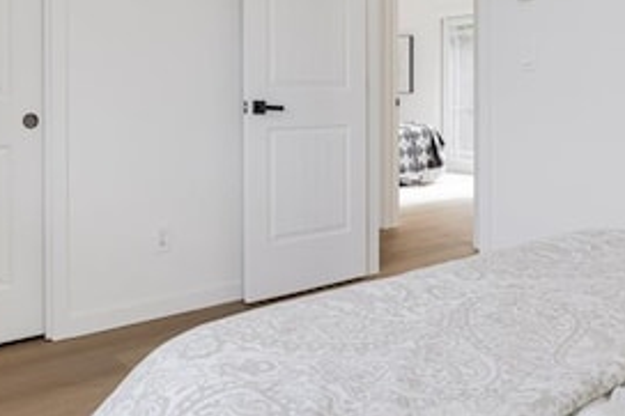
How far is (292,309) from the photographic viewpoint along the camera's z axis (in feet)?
4.05

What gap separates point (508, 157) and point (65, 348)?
196 centimetres

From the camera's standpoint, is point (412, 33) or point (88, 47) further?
point (412, 33)

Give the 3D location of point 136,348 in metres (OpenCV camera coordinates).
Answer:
(-0.69, 0.53, 2.78)

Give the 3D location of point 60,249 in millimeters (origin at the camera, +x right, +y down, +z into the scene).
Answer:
(-1021, 155, 2798)

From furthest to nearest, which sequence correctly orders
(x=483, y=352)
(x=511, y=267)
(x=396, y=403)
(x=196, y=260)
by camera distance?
(x=196, y=260), (x=511, y=267), (x=483, y=352), (x=396, y=403)

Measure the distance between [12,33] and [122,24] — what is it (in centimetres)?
45

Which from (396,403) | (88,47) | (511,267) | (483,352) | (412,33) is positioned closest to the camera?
(396,403)

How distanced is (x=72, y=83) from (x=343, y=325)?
78.6 inches

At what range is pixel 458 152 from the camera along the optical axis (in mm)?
8368

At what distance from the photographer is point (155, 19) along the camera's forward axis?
2.90m

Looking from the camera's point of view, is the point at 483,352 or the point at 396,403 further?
the point at 483,352

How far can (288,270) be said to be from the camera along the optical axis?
134 inches

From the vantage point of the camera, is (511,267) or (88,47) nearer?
(511,267)

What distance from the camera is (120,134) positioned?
2883mm

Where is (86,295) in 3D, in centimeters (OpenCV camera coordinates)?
(-94, 35, 290)

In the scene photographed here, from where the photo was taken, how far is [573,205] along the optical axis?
8.97 feet

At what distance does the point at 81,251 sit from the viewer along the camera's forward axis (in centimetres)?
286

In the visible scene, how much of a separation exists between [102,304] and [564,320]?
2.20 meters

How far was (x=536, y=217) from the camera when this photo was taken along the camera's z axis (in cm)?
286

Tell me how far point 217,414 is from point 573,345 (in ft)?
1.83

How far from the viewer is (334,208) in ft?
11.7

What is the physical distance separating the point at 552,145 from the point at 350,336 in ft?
6.39
